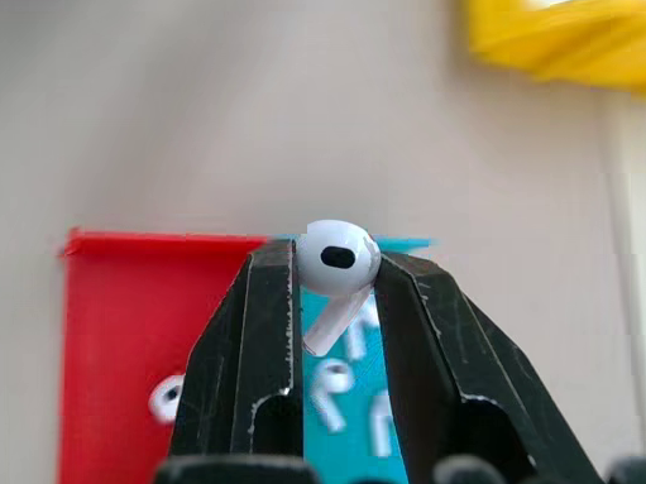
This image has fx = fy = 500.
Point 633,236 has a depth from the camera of 30.8 cm.
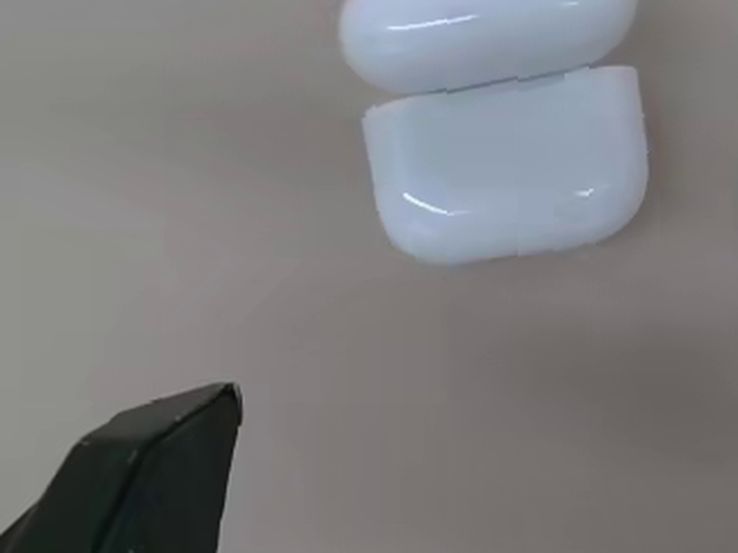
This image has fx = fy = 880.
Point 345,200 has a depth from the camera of 16.8 cm.
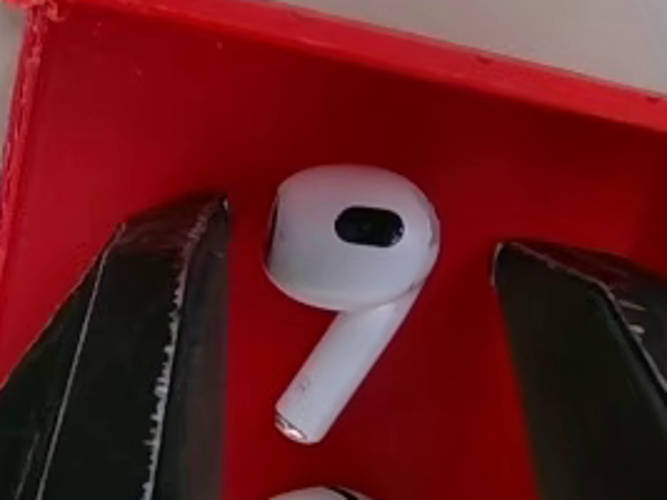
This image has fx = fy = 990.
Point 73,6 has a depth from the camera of 9.1 cm.
